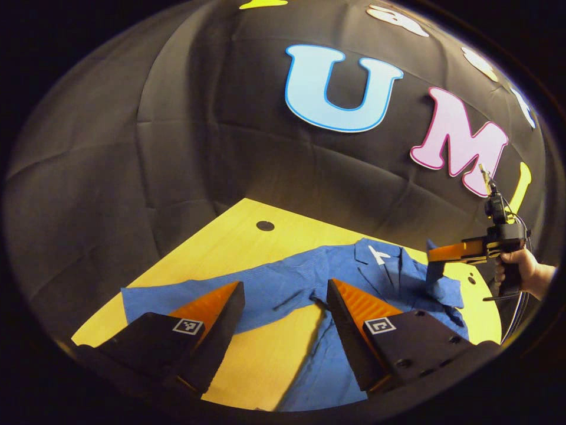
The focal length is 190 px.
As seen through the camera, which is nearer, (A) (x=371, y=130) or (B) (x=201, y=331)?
(B) (x=201, y=331)

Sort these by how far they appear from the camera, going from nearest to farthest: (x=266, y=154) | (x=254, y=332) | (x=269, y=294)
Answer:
(x=254, y=332)
(x=269, y=294)
(x=266, y=154)

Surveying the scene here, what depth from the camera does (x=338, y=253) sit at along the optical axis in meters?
0.483

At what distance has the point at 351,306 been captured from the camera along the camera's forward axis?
103 millimetres

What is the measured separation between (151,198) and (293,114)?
61.6 centimetres

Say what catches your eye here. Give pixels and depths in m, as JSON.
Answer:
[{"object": "blue long-sleeved jacket", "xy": [319, 348], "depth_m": 0.216}, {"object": "yellow table", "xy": [214, 251], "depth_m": 0.427}]

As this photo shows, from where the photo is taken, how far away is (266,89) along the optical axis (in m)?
0.448

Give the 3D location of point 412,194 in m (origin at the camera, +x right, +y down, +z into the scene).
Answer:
(0.387, -0.063, 0.467)

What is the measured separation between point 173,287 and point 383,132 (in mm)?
639

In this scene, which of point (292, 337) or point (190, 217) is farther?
point (190, 217)

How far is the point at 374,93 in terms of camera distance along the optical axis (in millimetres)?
363

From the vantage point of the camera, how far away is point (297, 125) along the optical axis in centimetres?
48.5

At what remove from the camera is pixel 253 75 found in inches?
16.93

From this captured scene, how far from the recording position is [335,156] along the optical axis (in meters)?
0.497

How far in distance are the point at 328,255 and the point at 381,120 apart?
438 mm

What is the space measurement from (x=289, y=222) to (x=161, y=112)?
0.647 metres

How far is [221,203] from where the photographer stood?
2.444ft

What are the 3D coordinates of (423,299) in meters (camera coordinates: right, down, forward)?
(0.364, 0.254, 0.337)
